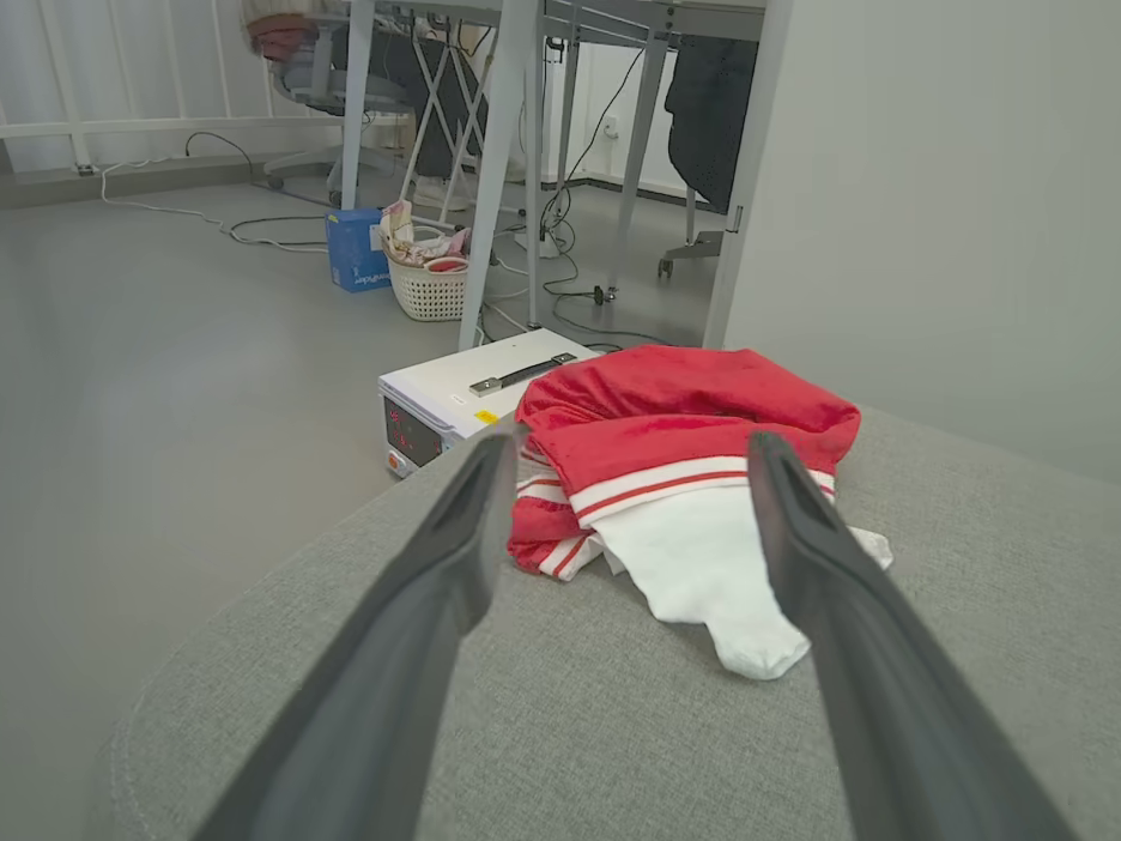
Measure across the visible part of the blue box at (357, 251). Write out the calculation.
Physical size ~ 20.9 cm
Edge pixels: (351, 209), (363, 290)
Size in pixels = sqrt((363 - 351)**2 + (290 - 209)**2) = 82 px
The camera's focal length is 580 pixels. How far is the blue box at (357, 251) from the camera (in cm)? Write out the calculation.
Distance = focal length * physical size / size in pixels = 580 * 20.9 / 82 = 147.8 cm
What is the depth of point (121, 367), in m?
1.22
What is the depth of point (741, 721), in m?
0.24
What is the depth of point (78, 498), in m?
0.87
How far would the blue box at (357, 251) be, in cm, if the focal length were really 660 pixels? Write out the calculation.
Distance = focal length * physical size / size in pixels = 660 * 20.9 / 82 = 168.2 cm
